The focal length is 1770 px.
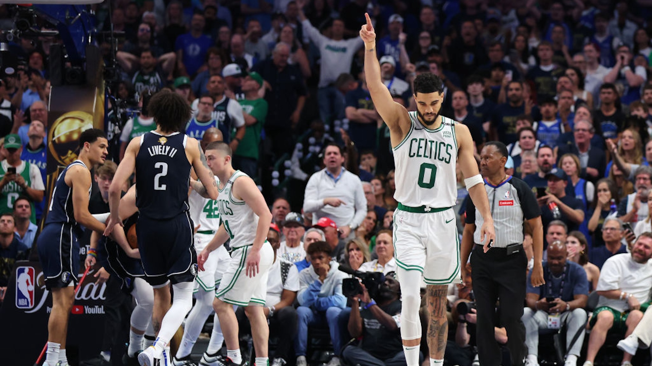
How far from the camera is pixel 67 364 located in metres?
16.5

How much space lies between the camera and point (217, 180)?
668 inches

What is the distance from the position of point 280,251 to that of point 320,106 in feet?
23.2

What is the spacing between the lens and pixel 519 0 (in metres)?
34.1

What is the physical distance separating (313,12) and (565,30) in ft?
14.8

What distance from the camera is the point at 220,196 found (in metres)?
15.9

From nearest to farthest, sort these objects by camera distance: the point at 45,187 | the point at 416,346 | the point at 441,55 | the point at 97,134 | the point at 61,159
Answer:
1. the point at 416,346
2. the point at 97,134
3. the point at 61,159
4. the point at 45,187
5. the point at 441,55

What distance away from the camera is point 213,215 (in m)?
18.7

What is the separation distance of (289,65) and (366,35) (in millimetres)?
14865

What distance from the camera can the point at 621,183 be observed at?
77.4 ft

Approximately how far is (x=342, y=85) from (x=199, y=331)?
1212 cm

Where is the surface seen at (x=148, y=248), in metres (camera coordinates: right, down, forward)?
(-1.46, 0.54, 14.57)

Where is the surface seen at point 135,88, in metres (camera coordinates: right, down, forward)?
(-2.85, -1.41, 26.45)

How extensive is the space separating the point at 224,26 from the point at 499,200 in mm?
14738

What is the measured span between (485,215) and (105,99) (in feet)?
28.6

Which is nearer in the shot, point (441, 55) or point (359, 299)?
point (359, 299)

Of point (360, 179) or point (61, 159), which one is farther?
point (360, 179)

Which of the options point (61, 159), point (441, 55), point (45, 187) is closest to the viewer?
point (61, 159)

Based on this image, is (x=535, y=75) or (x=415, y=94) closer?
(x=415, y=94)

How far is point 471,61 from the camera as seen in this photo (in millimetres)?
30081

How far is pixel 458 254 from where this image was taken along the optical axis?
1438 centimetres

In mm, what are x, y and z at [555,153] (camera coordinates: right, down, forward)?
(3091, -394, 23848)

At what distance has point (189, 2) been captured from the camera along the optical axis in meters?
33.0
